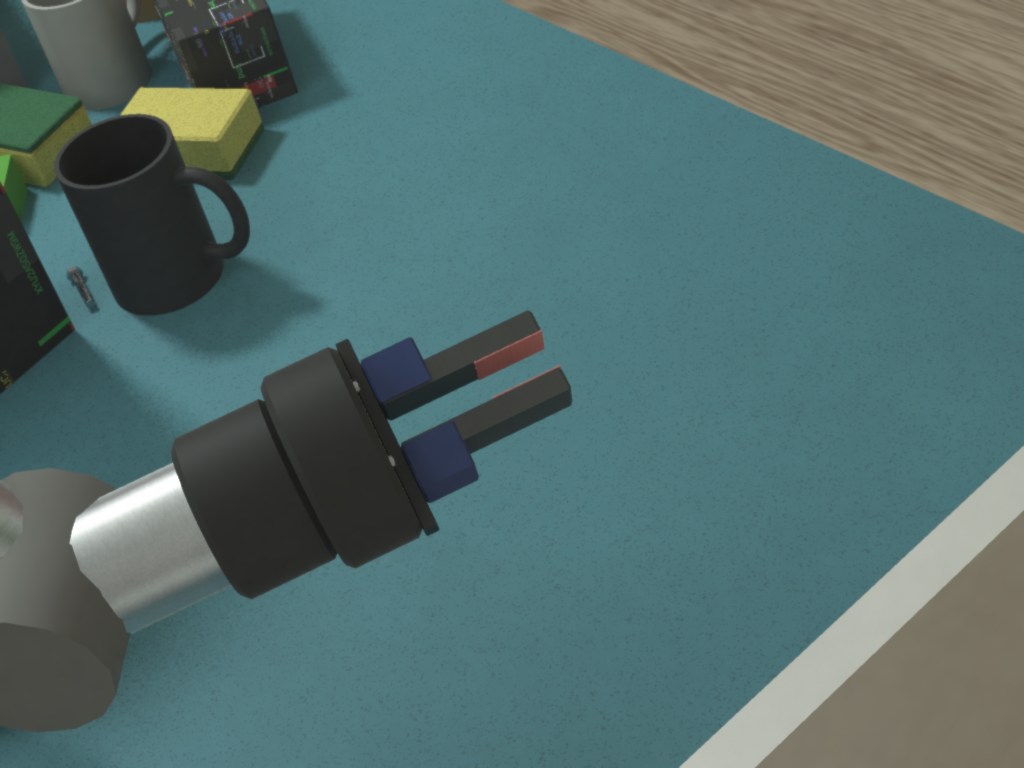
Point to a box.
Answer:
(228, 46)

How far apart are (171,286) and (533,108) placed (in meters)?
0.27

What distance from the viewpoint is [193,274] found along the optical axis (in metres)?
1.02

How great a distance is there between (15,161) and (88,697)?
0.60 meters

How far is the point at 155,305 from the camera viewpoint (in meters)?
1.02

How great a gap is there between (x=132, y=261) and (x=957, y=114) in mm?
1477

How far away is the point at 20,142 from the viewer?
1.13 m

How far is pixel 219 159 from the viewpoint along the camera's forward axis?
3.613 ft

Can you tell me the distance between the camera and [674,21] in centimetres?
247.9

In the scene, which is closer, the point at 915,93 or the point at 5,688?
the point at 5,688

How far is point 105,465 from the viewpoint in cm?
93.7

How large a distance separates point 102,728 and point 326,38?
59.3 centimetres

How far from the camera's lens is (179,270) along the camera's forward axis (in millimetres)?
1008

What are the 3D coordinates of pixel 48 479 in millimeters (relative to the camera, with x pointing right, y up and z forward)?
(-182, -37, 653)

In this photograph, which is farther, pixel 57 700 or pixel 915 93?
pixel 915 93

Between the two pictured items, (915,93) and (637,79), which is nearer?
(637,79)

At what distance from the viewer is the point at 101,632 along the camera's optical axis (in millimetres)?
624

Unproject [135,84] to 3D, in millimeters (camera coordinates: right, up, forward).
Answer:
(-274, 218, 1209)
